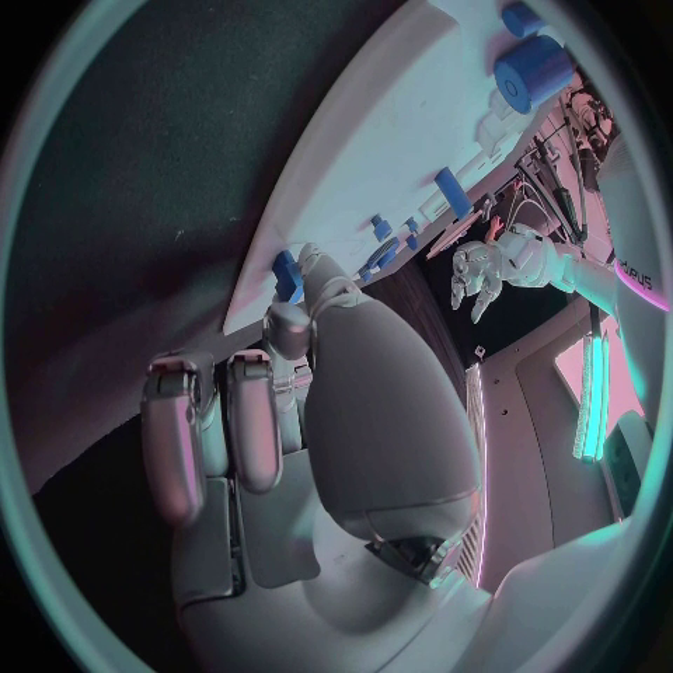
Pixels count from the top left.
- Which object has the greater depth, the point at (370, 232) or the point at (240, 178)?
(A) the point at (240, 178)
(B) the point at (370, 232)
- (B) the point at (370, 232)
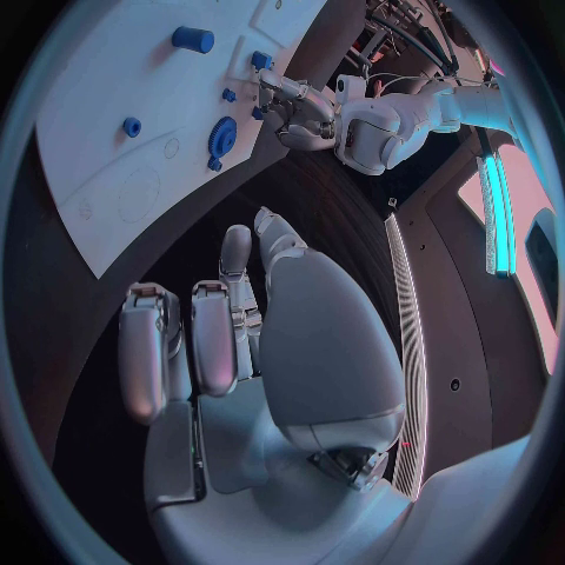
- Which object has the greater depth, the point at (164, 131) or the point at (420, 268)?
(A) the point at (164, 131)
(B) the point at (420, 268)
- (B) the point at (420, 268)
